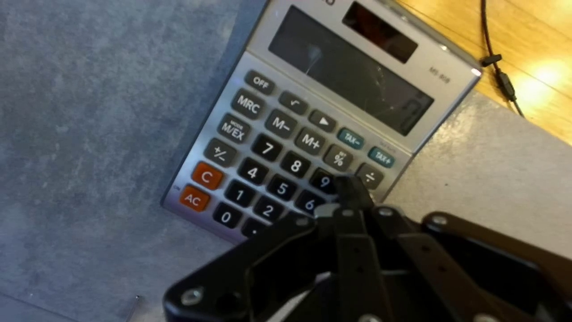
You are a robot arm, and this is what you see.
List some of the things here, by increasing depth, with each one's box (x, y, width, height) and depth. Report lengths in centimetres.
silver calculator: [162, 0, 319, 243], 16.4 cm
black cable: [481, 0, 43, 117], 101.6 cm

